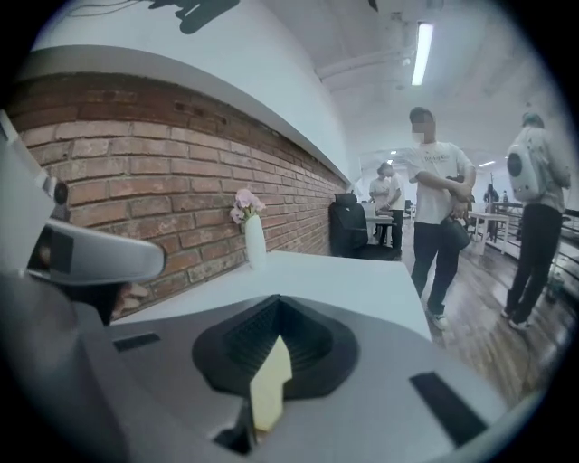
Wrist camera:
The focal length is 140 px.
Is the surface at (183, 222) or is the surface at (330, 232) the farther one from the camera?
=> The surface at (330, 232)
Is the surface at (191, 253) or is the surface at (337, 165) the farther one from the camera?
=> The surface at (337, 165)
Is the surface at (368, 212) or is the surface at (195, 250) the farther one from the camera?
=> The surface at (368, 212)
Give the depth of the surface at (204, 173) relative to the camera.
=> Approx. 408 millimetres
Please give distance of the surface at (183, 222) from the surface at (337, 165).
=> Approx. 1683 millimetres
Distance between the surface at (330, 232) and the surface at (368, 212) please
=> Approx. 713 millimetres
